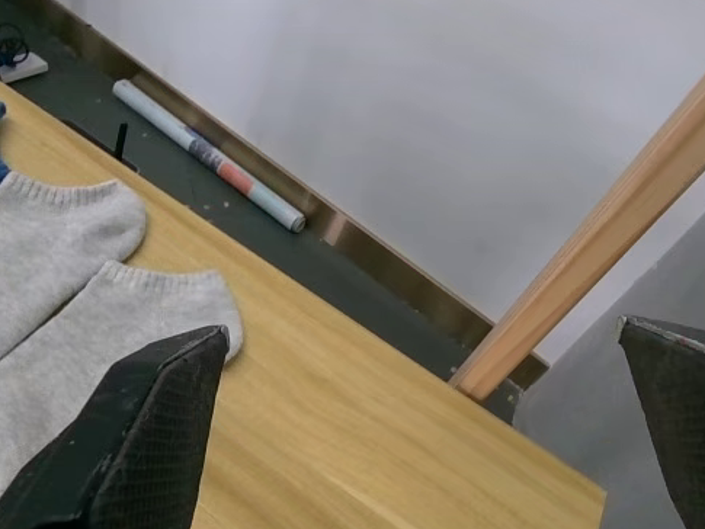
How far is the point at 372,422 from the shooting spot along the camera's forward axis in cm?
31.9

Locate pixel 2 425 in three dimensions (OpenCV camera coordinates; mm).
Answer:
(-158, 73, 259)

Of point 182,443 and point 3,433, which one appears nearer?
point 182,443

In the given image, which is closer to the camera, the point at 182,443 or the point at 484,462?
the point at 182,443

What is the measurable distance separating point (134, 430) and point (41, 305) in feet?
0.894

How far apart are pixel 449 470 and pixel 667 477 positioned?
0.242 meters

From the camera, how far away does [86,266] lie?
0.322 metres

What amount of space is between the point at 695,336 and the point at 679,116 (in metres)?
0.285

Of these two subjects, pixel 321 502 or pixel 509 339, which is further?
pixel 509 339

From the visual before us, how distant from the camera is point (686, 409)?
81 millimetres

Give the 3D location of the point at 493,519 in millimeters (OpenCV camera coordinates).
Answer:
(78, 140, 305)

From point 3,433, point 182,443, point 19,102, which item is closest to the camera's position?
point 182,443

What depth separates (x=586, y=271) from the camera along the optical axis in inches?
15.68

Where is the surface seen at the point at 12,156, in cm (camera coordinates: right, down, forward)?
(-21.1, -6.7, 36.0)

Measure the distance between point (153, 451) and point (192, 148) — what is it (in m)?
1.395

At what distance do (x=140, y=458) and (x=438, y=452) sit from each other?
0.908ft

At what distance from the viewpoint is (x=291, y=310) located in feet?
1.153

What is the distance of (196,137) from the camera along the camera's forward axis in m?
1.400

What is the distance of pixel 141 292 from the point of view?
320 millimetres

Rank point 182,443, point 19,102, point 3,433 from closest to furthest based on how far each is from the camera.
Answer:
point 182,443 → point 3,433 → point 19,102

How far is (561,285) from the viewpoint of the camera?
1.337 feet

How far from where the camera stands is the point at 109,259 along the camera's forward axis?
1.080 ft

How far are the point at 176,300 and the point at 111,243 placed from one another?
54 millimetres
